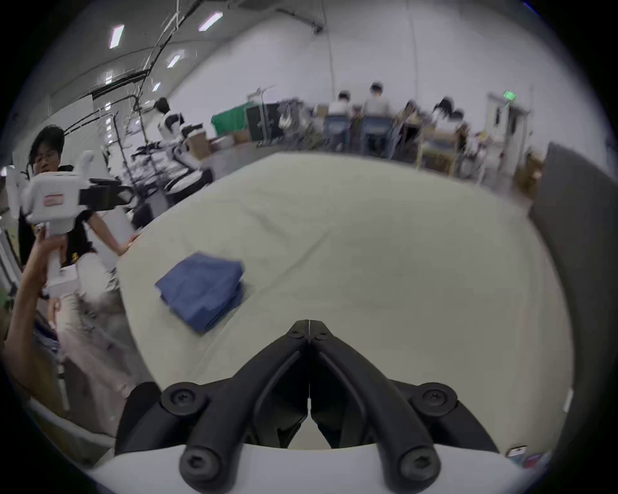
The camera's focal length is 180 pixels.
Operator: How far into the scene is the spot at pixel (398, 297), counting from the camera? Answer in millimeters. No need to be exact.
Robot: ~353 mm.
Operator: From this vantage point, how far off is the spot at pixel (193, 250)? Answer in millimeters. No need to be exact.
Robot: ~530 mm.
Operator: how far between the spot at pixel (179, 147) and the spot at pixel (340, 201)
Answer in millimeters. No need to be exact.
Robot: ~2369 mm.
Operator: The spot at pixel (179, 147) — depth? Answer in millimeters. No need to be exact.
Robot: ~1751 mm.
Operator: Work out whether the spot at pixel (282, 86) or the spot at pixel (423, 244) is the more distant one.
Robot: The spot at pixel (282, 86).
Operator: What is the depth value of the spot at pixel (340, 201)? Answer in millimeters. No need to be exact.
Robot: ~677 mm.
Operator: Length of the straight line joining the spot at pixel (282, 86) and the spot at pixel (423, 244)? Answer in millimeters. No need to be exact.
Robot: ~7499 mm.
Operator: Camera distance of the spot at pixel (172, 287)? Answer in millimeters. No need to be exact.
Robot: ~335 mm.
